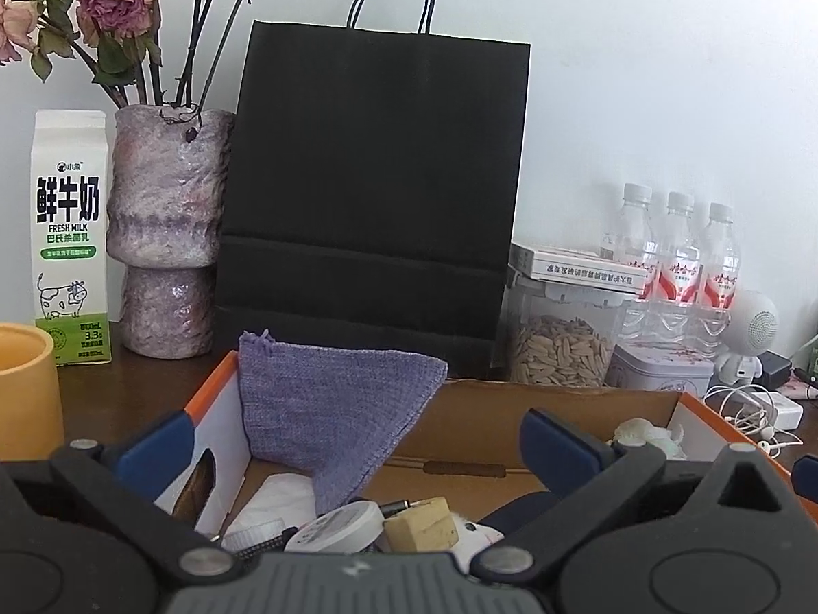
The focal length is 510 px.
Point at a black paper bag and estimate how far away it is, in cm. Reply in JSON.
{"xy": [375, 185], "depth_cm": 43.3}
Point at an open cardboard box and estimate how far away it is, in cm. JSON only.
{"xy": [498, 429], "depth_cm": 32.9}
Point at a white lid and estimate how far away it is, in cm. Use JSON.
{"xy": [337, 528], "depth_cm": 17.0}
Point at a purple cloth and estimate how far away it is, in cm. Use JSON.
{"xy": [327, 418], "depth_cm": 28.8}
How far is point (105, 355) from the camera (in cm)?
44.2
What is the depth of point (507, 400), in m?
0.324
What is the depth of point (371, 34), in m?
0.417
